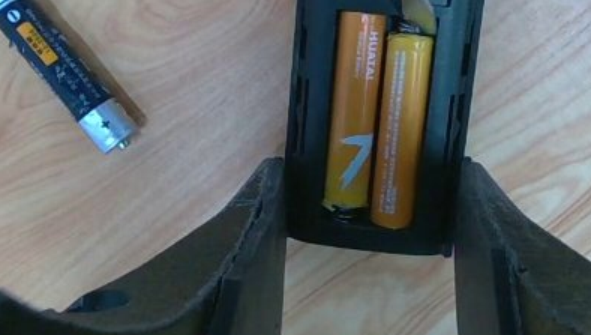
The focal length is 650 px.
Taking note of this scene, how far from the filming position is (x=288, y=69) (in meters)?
0.149

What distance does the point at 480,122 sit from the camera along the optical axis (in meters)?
0.146

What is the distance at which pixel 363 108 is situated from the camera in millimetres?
132

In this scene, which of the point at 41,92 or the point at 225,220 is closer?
the point at 225,220

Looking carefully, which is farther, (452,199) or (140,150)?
(140,150)

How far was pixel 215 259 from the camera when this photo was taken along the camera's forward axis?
9.4cm

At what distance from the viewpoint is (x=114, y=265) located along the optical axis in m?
0.168

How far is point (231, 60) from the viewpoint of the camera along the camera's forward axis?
0.493ft

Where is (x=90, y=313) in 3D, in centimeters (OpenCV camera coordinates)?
(-2.1, 1.5, 7.3)

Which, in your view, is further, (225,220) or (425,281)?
(425,281)

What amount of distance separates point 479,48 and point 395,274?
0.058 meters

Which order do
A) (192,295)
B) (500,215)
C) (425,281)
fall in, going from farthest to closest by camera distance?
1. (425,281)
2. (500,215)
3. (192,295)

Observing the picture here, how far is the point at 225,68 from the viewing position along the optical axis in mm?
151

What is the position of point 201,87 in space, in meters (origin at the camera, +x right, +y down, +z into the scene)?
(-0.021, -0.019, 0.153)

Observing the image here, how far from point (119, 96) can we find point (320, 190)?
2.09 inches

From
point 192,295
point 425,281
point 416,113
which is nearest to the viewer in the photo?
point 192,295

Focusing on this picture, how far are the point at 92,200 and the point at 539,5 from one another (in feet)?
0.375

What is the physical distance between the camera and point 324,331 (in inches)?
6.49

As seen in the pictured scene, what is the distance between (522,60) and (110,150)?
99mm

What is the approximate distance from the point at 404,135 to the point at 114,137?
2.52 inches

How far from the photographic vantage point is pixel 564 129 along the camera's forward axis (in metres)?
0.144

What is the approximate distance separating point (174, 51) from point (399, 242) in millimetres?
67

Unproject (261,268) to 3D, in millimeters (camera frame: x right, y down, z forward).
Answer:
(-5, 14, 98)
